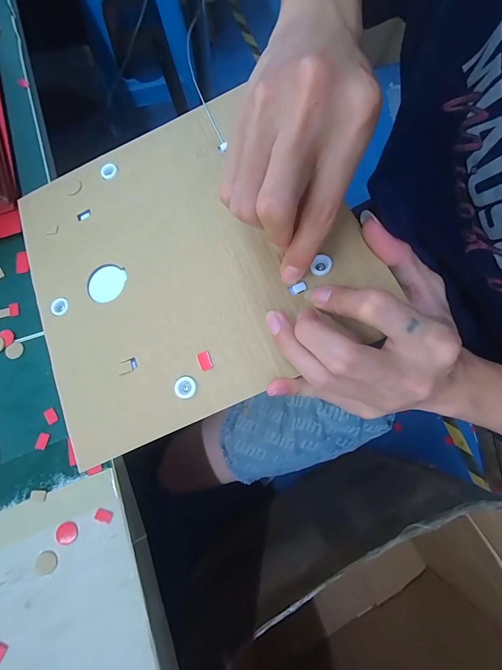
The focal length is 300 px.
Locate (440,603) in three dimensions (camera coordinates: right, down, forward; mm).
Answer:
(464, 658, 732)

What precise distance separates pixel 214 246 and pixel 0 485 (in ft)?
0.751

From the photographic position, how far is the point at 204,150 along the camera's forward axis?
0.222 m

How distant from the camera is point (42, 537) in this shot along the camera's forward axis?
0.205 meters

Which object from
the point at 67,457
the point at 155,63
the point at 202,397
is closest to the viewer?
the point at 202,397

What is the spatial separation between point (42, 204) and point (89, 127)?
46.42 inches

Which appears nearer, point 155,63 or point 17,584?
point 17,584

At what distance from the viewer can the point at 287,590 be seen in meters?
0.378

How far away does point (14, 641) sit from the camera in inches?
7.54

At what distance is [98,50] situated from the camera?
1.040 meters

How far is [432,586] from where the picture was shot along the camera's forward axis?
2.559ft

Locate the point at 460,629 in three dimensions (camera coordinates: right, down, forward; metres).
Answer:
(0.463, 0.650, 0.660)

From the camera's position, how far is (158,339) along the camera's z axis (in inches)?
7.48

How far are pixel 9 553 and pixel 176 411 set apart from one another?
160 millimetres

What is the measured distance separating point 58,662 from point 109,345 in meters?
0.202

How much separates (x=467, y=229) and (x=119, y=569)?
0.361 meters

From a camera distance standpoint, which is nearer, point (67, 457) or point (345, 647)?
point (67, 457)

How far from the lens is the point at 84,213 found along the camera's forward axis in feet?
0.738

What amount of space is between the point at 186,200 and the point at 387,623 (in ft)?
3.490

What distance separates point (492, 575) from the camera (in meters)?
0.711

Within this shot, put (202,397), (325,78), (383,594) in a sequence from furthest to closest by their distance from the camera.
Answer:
(383,594), (202,397), (325,78)

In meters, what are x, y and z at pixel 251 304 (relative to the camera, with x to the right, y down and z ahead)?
(0.000, -0.019, 0.185)

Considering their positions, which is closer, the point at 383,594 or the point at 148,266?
the point at 148,266
